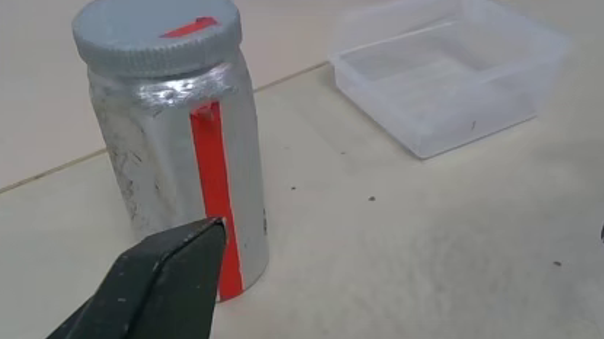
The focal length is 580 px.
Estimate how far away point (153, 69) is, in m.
0.17
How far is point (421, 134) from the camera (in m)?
0.29
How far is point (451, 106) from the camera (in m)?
0.29
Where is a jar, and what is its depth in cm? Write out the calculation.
Pixel: (179, 130)
Edges: (110, 156), (256, 131)
Apparent size = sqrt((256 - 110)^2 + (156 - 131)^2) = 148 px
True size ≈ 4.9 cm
Distance = focal length * true size / apparent size = 580 * 4.9 / 148 = 19.2 cm
